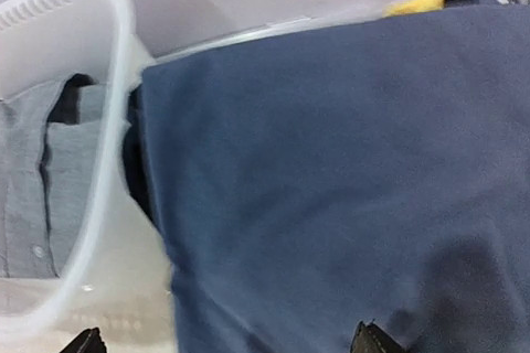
If this photo were placed immediately to the left of another photo, would the grey garment at (x=30, y=195) be closer to the join than to this photo's outer edge?
Options: yes | no
Answer: no
Swinging the camera left or right: which one points it more away from the navy garment at (x=347, y=174)?
Options: right | left
Answer: left
